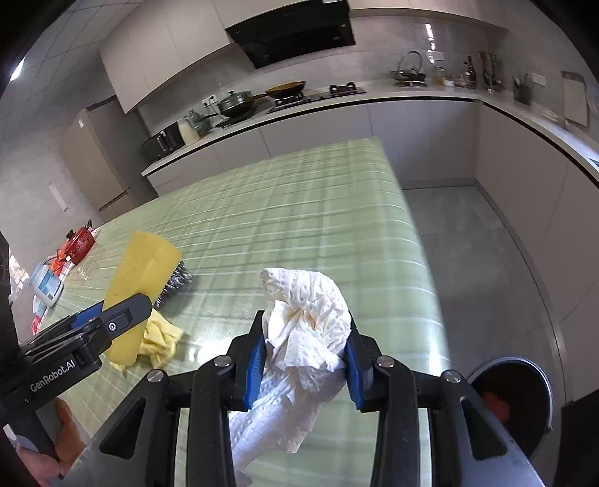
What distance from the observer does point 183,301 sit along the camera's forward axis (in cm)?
28.3

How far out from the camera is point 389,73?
137.4 cm

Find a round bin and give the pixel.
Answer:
[524,397]

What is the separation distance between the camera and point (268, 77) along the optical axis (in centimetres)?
154.8

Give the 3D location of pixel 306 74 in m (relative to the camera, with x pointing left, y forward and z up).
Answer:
(-0.039, 1.502, 1.568)

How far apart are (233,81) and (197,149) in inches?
29.67

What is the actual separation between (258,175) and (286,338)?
0.448 metres

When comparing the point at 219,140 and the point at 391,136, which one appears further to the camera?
the point at 219,140

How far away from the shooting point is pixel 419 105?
1149 mm

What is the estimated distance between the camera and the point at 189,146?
1.618 m

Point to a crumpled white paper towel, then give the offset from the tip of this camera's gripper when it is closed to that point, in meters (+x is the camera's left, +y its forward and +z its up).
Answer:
(304, 318), offset (0.000, -0.031, 0.010)

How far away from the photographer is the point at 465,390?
5.3 cm

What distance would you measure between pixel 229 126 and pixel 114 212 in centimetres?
163.9

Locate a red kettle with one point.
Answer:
(79, 240)

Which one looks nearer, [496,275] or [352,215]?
[352,215]

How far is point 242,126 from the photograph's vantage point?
1464 mm

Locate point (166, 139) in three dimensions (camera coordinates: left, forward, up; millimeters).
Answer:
(1263, 1675, 1109)

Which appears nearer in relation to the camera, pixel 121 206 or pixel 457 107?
pixel 457 107

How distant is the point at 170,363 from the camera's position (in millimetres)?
220

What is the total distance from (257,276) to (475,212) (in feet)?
5.646
